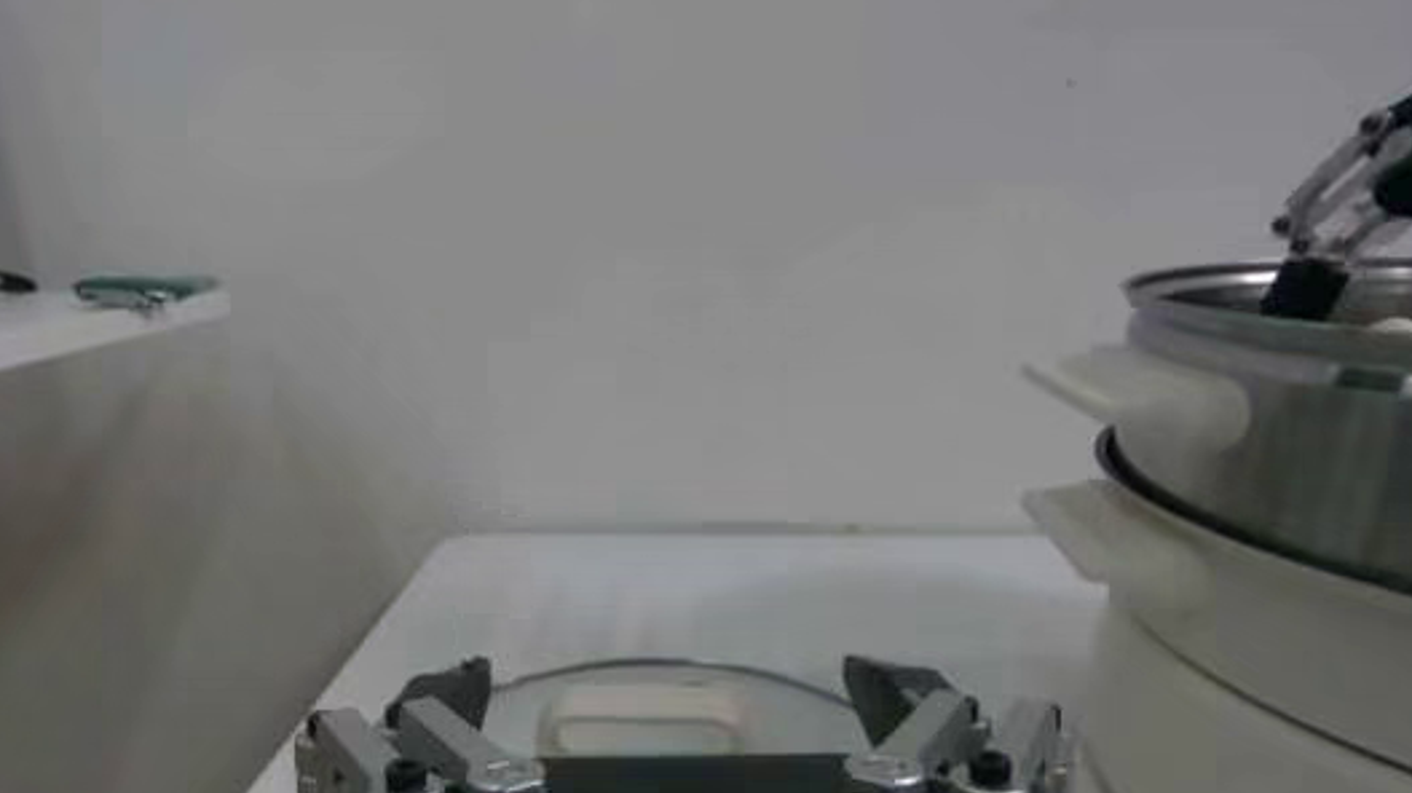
the handle seen at (1137,392) size along longest axis - 0.075 metres
